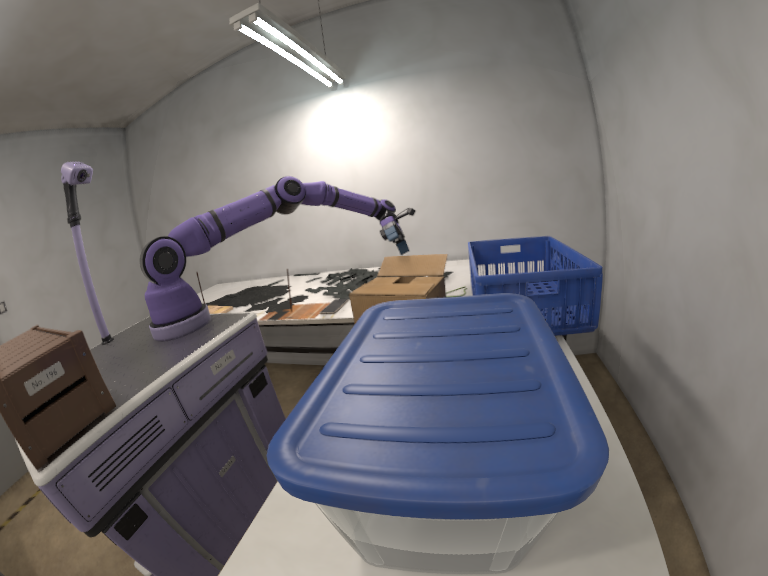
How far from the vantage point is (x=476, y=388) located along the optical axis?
0.28m

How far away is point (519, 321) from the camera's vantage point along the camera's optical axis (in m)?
0.41

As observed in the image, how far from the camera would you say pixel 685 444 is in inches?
27.25

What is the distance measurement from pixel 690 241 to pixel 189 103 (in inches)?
131.89

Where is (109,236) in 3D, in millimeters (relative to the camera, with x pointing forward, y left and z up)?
(2096, 2669, 501)

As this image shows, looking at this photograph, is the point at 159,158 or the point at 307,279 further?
the point at 159,158

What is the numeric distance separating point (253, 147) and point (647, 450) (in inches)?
117.77

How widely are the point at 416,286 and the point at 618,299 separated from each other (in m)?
1.43

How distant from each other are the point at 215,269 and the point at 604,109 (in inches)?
118.99

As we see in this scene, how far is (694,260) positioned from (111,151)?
14.260 ft

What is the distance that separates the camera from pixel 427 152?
167.6 cm

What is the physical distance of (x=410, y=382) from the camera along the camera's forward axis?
315 millimetres

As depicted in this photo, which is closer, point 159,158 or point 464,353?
point 464,353

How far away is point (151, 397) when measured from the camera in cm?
42.9

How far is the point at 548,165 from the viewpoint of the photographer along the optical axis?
1.53 meters

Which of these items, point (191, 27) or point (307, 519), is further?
point (191, 27)

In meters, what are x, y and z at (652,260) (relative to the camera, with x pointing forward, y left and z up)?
(1.060, -1.284, 0.131)

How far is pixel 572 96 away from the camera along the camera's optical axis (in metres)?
1.34

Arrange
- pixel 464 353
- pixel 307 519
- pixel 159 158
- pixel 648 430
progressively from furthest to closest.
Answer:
pixel 159 158 > pixel 648 430 > pixel 307 519 > pixel 464 353

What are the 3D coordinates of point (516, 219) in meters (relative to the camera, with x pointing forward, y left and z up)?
(1.680, -0.792, 0.410)

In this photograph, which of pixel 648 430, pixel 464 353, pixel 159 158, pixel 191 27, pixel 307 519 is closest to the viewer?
pixel 464 353

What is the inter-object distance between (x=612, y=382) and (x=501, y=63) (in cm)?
205.5

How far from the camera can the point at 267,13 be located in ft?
2.45
